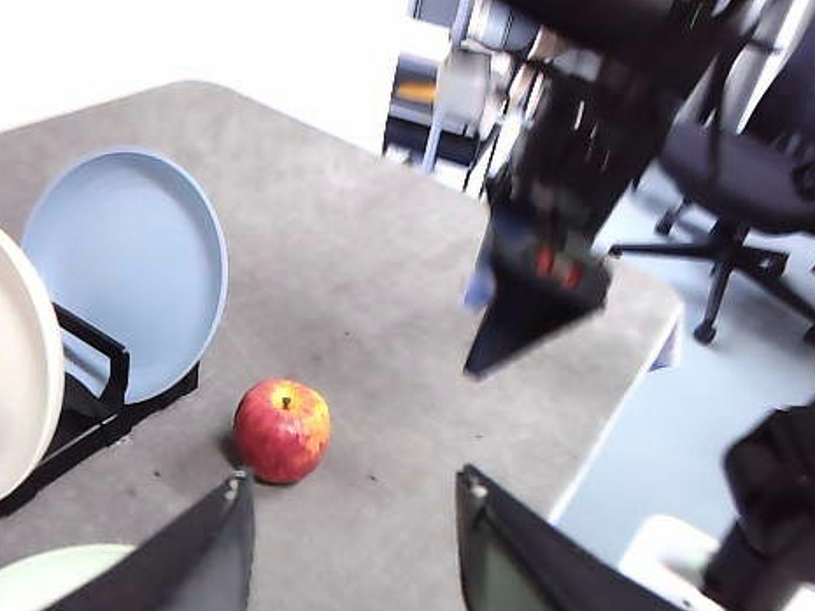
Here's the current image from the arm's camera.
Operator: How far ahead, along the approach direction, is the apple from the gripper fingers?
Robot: 15.5 inches
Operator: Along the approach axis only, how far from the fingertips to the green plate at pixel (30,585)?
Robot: 11.3 inches
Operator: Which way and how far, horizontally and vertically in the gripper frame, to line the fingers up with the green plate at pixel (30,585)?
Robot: 7.8 inches to the left and 9.6 inches down
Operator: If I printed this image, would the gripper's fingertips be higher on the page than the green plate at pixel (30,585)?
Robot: yes
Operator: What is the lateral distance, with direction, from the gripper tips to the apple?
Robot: 2.1 inches to the left
